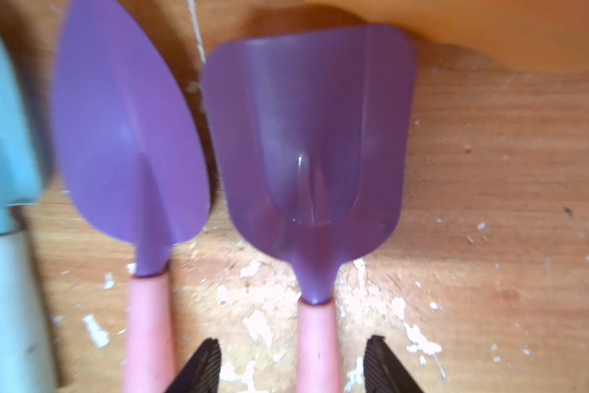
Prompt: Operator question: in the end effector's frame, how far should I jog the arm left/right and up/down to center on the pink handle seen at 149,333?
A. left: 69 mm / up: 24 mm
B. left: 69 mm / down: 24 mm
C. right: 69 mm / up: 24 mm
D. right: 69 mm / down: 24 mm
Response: B.

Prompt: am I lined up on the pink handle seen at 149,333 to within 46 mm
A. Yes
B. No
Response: B.

